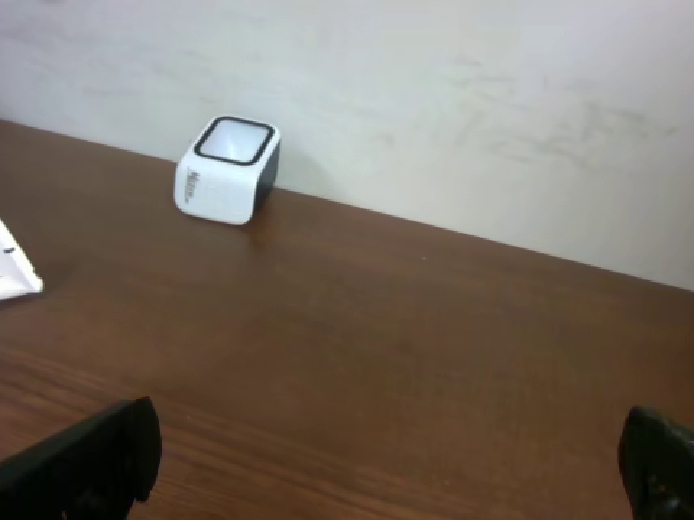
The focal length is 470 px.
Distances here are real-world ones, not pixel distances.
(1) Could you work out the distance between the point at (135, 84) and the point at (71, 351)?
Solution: roughly 0.432m
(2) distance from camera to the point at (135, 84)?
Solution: roughly 0.636m
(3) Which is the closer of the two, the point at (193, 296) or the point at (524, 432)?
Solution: the point at (524, 432)
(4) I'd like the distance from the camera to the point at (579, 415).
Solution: roughly 0.352m
